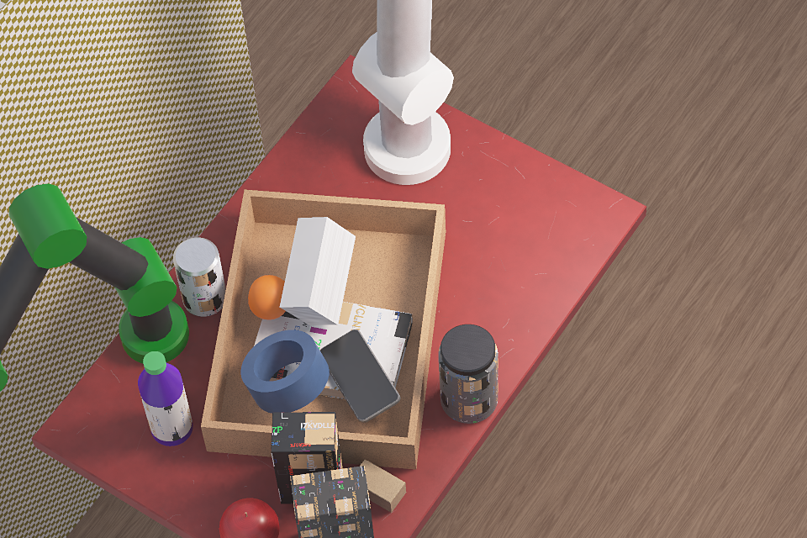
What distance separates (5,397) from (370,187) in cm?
69.7

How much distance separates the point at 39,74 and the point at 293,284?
1.552 feet

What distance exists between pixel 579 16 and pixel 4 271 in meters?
1.982

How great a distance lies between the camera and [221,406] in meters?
3.190

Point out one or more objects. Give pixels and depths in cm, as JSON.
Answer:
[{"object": "block", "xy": [318, 271], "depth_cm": 316.0}, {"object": "phone", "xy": [360, 376], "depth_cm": 315.7}]

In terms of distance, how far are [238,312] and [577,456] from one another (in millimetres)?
1025

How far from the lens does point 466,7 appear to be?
4644mm

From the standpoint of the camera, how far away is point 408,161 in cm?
336.9

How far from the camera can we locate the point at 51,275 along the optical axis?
350.4 centimetres

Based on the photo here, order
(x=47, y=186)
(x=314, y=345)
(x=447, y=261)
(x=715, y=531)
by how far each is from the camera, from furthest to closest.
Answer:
(x=715, y=531)
(x=447, y=261)
(x=314, y=345)
(x=47, y=186)

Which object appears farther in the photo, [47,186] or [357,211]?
[357,211]

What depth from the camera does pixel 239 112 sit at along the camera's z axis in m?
3.819

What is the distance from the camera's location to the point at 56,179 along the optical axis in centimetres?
337.1

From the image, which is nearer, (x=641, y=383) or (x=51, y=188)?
(x=51, y=188)

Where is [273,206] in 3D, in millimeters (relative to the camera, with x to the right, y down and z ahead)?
(-194, -94, 3315)

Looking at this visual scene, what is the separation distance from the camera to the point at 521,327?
3248 mm

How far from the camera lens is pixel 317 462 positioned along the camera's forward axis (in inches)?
118.18

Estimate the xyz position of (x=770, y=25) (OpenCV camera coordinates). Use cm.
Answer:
(75.9, -50.3, 458.9)
